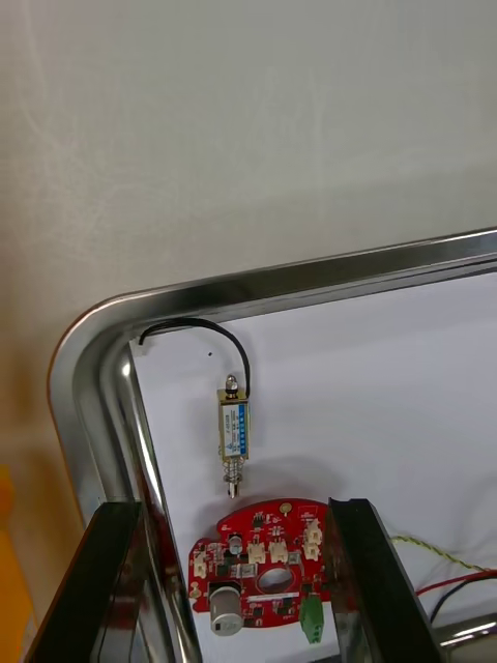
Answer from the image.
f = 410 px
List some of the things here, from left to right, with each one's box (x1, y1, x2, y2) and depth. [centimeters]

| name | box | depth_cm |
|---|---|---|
| silver metal tray | [49, 229, 497, 662] | 17.3 |
| white paper sheet | [136, 275, 497, 663] | 21.0 |
| red circuit board | [188, 499, 330, 628] | 20.0 |
| small metal solenoid | [217, 375, 250, 498] | 18.4 |

